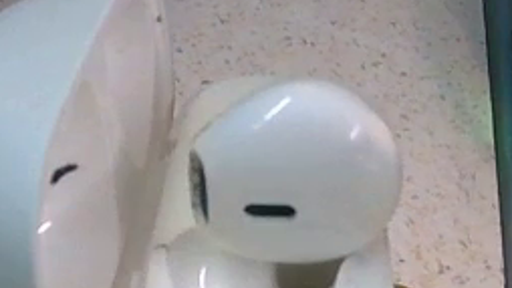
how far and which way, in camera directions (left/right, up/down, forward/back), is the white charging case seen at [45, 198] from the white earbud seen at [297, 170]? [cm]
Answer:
left by 1.7 centimetres / down by 0.1 centimetres / back by 0.6 centimetres
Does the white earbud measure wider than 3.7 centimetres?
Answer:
no
